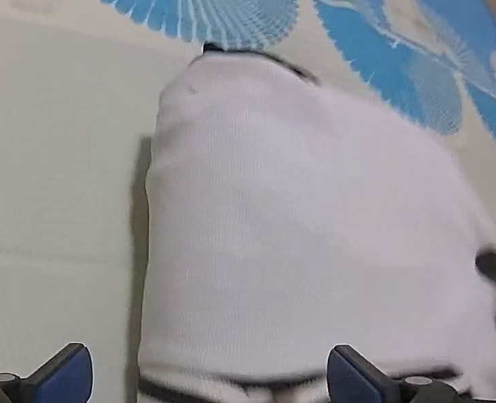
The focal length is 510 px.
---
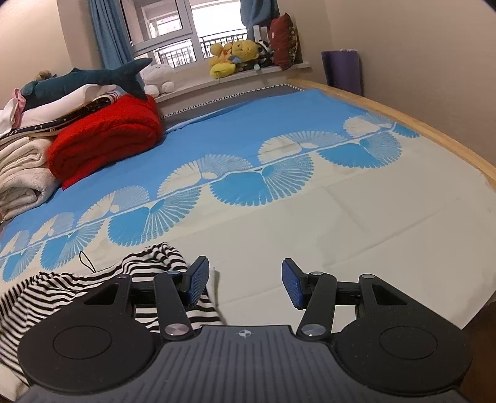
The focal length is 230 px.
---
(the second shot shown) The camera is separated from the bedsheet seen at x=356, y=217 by 36.5 cm.
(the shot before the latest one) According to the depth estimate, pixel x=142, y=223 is 25.6 cm from the camera.
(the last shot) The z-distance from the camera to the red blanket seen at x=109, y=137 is 82.3 cm.
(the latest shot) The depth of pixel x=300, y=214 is 41.4 cm.
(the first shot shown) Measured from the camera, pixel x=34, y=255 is 21.5 cm away.
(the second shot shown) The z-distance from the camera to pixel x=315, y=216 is 39.8 cm.
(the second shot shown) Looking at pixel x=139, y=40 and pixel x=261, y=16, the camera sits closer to pixel x=261, y=16.
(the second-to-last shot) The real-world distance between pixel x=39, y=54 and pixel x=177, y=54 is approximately 9.8 cm.
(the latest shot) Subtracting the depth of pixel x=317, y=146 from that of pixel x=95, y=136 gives 19.5 cm.
